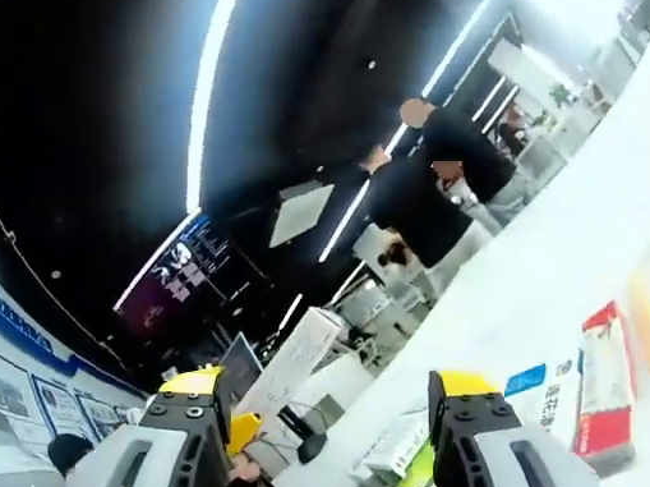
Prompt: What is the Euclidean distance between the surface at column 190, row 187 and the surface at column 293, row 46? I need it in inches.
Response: Approximately 61.7 inches.

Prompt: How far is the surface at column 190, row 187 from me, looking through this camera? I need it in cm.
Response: 203.7 centimeters, roughly.

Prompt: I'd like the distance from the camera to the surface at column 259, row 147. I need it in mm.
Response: About 2704 millimeters from the camera.

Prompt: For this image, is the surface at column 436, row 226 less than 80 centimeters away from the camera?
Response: Nope

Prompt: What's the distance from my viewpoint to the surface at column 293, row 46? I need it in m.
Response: Approximately 1.995 meters.

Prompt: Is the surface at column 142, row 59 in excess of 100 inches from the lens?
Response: Nope

